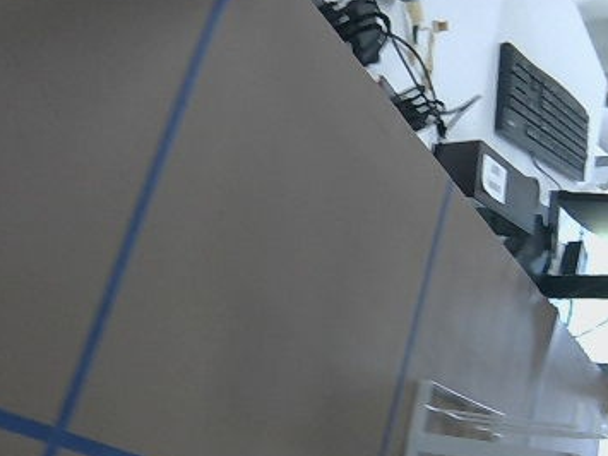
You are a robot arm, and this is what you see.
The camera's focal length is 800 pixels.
distance from camera to the point at (526, 36)? Report lengths in centimeters. Number only.
138.3

Is the point at (35, 66) or the point at (261, 319) the nearer one?
point at (35, 66)

Does the point at (357, 218) fall at a range of less than 30 cm from the camera? True or false?
false

I'd like the distance from the camera to the point at (182, 23). Report lengths in centimeters. Number only.
55.5

